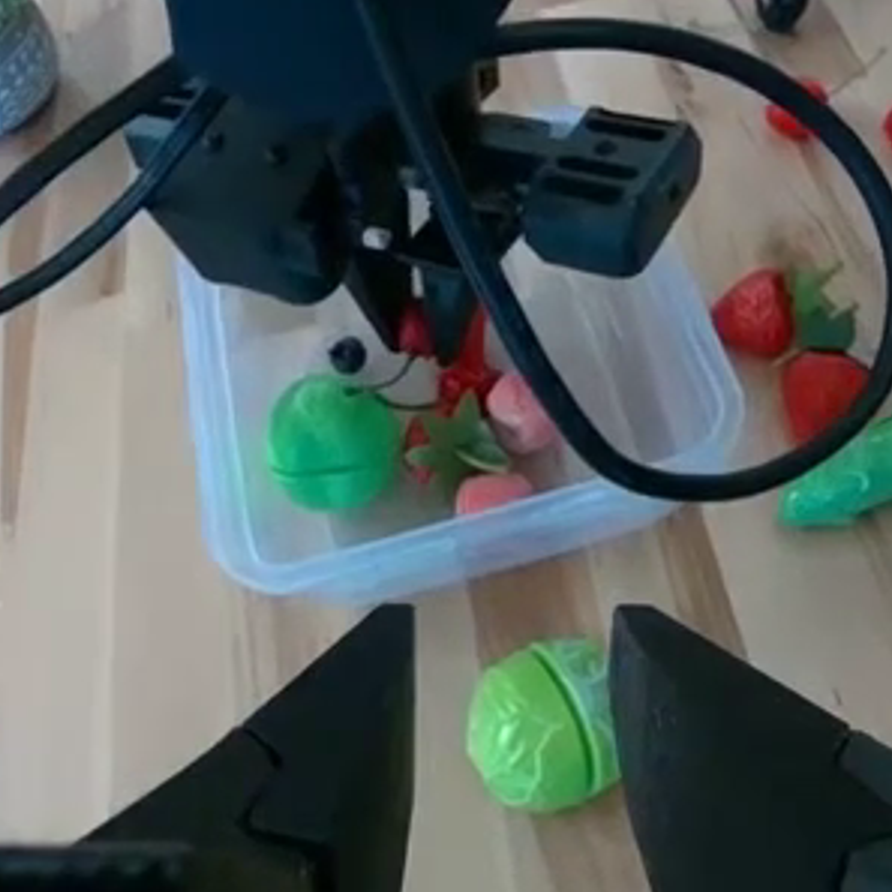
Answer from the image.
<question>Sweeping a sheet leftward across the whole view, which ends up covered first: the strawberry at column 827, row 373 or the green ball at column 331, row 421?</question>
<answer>The strawberry</answer>
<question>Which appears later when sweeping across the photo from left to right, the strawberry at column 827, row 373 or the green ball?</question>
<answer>The strawberry</answer>
